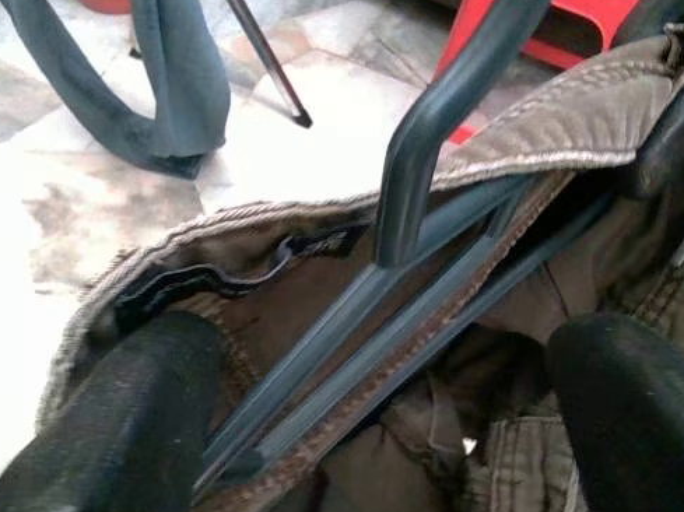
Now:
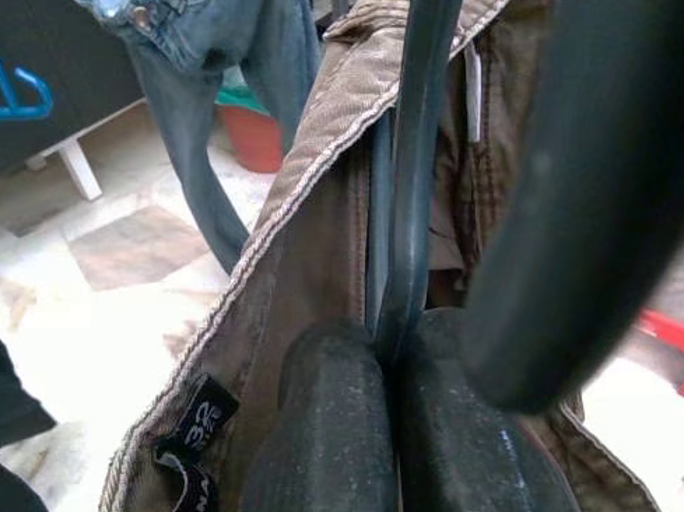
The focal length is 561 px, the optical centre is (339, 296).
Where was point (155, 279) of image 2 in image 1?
[1, 139]
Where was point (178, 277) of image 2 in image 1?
[29, 136]
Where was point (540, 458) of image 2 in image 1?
on the gripper
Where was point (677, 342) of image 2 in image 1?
hidden
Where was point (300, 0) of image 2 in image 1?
out of view
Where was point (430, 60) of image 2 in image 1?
moved
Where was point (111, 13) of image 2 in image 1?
out of view
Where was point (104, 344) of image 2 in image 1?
out of view
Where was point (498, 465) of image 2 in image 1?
on the gripper
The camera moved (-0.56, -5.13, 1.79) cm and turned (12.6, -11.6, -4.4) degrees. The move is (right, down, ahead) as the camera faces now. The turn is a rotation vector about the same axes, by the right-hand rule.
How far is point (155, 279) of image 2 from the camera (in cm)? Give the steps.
Same point in image 1: (1, 139)
Lens distortion: small
Without the rotation = (1, 139) rotated by (-12.6, 11.6, 4.4) degrees = (157, 256)
Parallax in y = 256 - 279 = -23 px
Pixels from centre = 256 - 296 = -40 px
Depth = (focal length × move down - pixels from centre × move ahead) / parallax = (561 × (-5.13) - (-40) × 1.79) / (-23) = (-2877.93 - (-71.6)) / (-23) = -2806.33 / (-23) = 122.0 cm
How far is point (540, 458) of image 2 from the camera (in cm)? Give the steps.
Same point in image 1: it moves with the camera, so can't triangulate
Depth ≈ 6.3 cm
